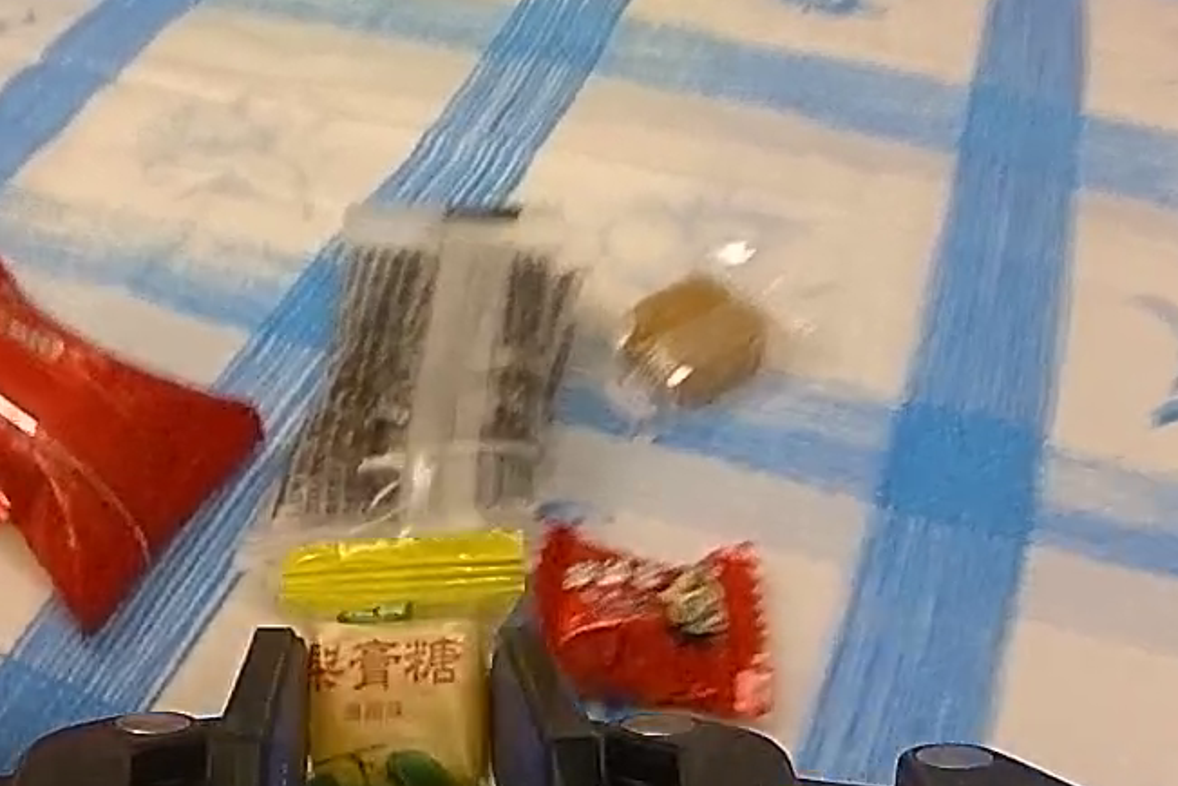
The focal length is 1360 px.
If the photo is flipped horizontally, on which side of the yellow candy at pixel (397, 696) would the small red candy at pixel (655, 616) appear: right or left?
left
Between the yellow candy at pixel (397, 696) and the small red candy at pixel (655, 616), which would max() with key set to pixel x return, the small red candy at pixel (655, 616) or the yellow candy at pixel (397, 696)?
the small red candy
